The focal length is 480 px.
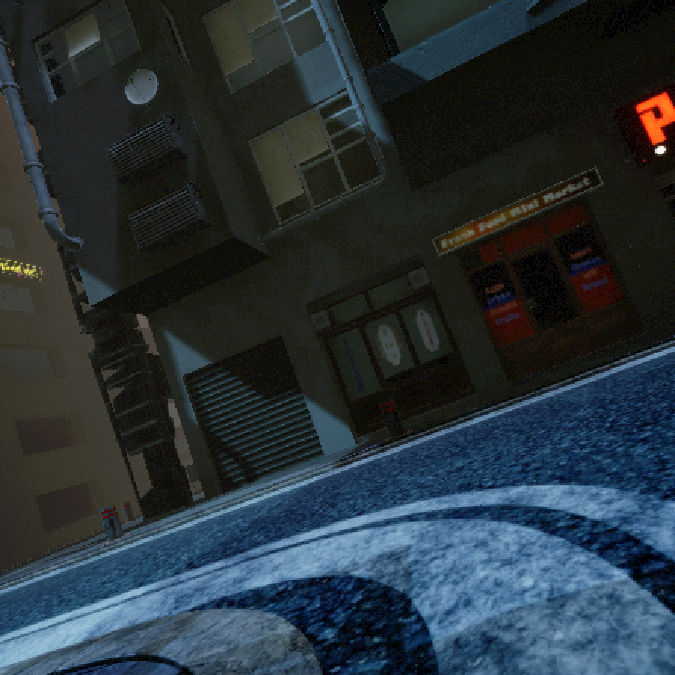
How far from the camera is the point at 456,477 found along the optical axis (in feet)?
8.79

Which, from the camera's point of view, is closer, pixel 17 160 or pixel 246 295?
pixel 246 295

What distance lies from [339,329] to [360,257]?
4.80 feet

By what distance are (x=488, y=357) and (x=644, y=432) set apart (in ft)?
21.2

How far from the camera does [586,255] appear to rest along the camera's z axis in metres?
8.21

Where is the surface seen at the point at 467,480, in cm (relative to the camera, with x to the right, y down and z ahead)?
(69, 76, 250)

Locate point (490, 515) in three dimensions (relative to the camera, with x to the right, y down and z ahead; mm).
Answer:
(577, 672, 1758)

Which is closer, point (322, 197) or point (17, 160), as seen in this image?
point (322, 197)

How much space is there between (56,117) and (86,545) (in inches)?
324

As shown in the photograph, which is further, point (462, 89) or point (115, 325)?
point (115, 325)

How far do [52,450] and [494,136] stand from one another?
19.7 metres

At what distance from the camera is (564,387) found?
5.36 m

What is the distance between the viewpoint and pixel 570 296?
27.0 ft

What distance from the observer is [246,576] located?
2324 mm

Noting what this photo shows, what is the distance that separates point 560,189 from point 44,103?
9.59 m

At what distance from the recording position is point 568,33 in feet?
19.6

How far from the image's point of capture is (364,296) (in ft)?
30.9

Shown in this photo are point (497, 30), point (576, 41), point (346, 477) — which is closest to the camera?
point (346, 477)

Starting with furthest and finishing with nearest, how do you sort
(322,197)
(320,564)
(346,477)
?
(322,197)
(346,477)
(320,564)

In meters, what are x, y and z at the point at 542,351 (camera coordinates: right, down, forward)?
(3.65, 0.25, 8.29)

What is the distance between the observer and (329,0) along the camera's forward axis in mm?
9744

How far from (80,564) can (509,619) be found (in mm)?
7318

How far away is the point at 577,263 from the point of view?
824cm
